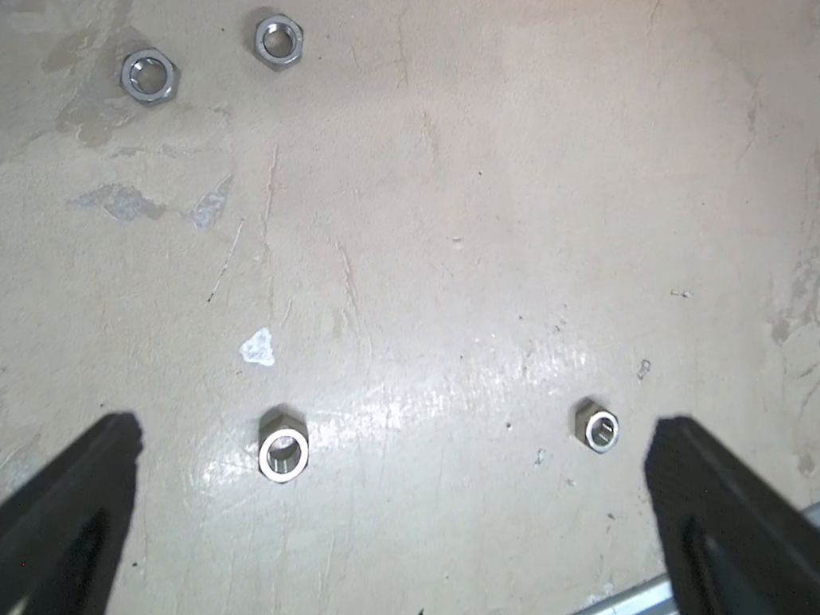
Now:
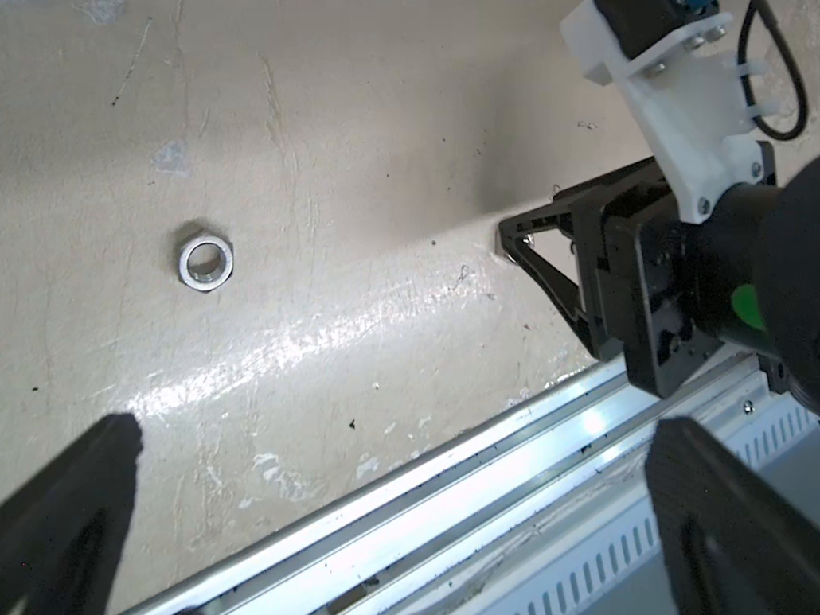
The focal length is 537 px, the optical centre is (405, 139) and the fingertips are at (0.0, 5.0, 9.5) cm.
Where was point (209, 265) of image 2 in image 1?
[287, 451]
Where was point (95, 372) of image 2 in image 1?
[185, 551]
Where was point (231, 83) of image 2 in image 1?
[312, 274]
